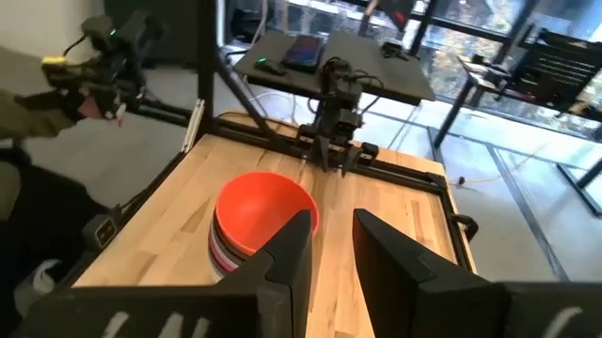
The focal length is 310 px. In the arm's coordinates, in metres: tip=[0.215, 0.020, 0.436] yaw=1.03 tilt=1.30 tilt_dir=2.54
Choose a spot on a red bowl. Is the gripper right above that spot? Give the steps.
Red bowl: at (264, 215)
Spot straight below the gripper: below the image
Offset right in the image ≈ -0.021 m
Offset up in the image ≈ 0.268 m
Image right, in the arm's axes = (cos(yaw), sin(yaw)) = (cos(1.03), sin(1.03)) = (0.515, 0.857)
Image up, in the arm's axes = (-sin(yaw), cos(yaw)) = (-0.857, 0.515)
Move = offset right × image right + offset up × image up = -0.021 × (0.515, 0.857) + 0.268 × (-0.857, 0.515) = (-0.240, 0.120) m
New position = tip + move = (0.215, 0.020) + (-0.240, 0.120) = (-0.025, 0.140) m
Distance to move = √((-0.240)² + 0.120²) = 0.268 m
Lined up (within 0.02 m)? 0.268 ≥ 0.02, so no
